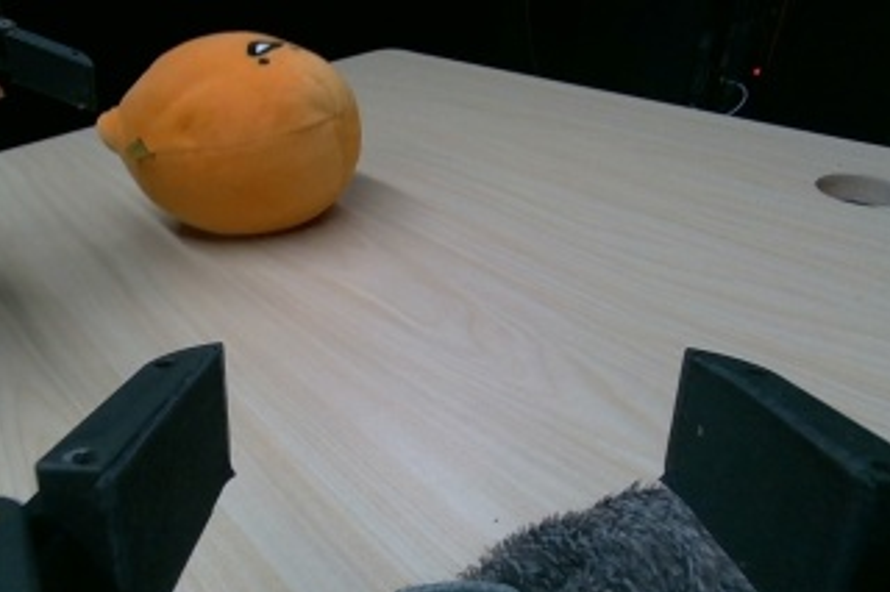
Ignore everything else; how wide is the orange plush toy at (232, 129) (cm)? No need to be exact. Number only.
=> 12
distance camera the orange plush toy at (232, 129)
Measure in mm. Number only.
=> 317
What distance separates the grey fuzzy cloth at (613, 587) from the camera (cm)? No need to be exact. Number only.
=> 14
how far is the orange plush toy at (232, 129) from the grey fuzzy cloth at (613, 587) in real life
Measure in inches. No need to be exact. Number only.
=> 11
